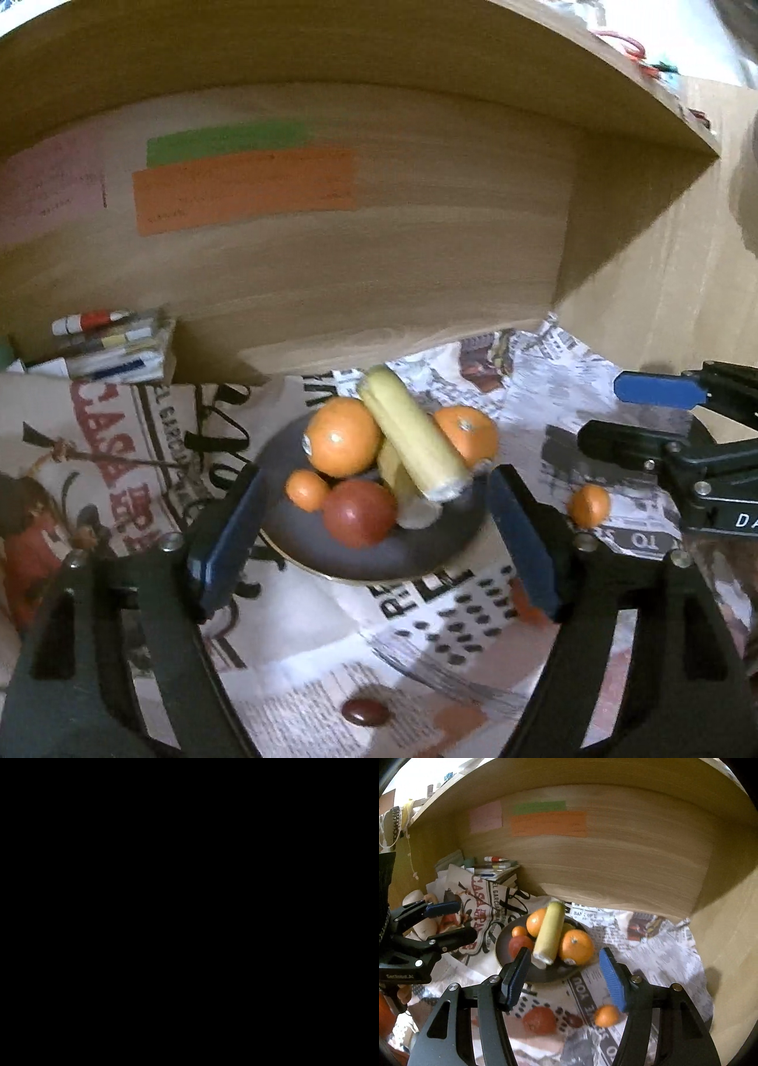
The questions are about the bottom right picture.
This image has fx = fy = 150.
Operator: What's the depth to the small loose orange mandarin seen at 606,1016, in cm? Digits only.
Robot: 16.1
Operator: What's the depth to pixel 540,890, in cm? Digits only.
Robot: 42.4
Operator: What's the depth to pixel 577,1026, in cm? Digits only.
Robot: 17.2
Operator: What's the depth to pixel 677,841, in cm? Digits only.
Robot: 21.7
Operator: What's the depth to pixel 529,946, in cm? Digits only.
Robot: 25.4
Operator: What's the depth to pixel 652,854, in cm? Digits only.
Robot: 26.3
